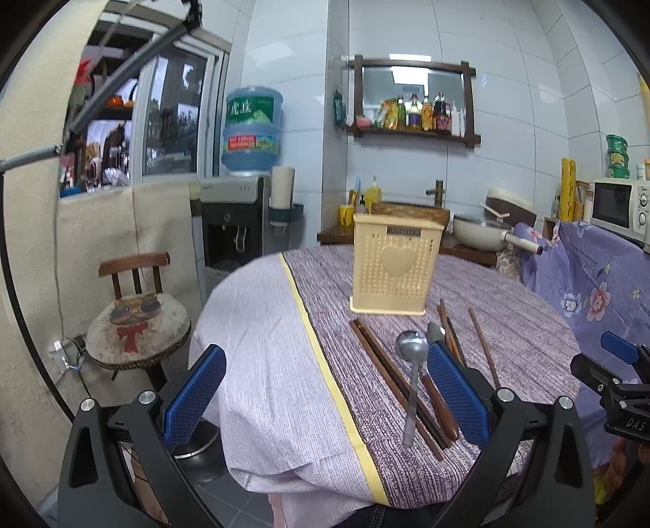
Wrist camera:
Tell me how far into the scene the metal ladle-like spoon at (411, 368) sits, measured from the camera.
~27.7 cm
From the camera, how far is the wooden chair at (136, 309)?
~55.1 cm
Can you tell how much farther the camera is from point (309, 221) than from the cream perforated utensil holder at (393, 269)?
~77.2 cm
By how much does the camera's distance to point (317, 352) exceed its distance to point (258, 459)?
~11.9 cm
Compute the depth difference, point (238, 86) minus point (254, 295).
~55.9 cm
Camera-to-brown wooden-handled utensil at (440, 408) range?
~20.9 cm
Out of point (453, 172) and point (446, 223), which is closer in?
Point (446, 223)
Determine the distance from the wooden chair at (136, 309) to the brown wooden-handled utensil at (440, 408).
~73.7 cm
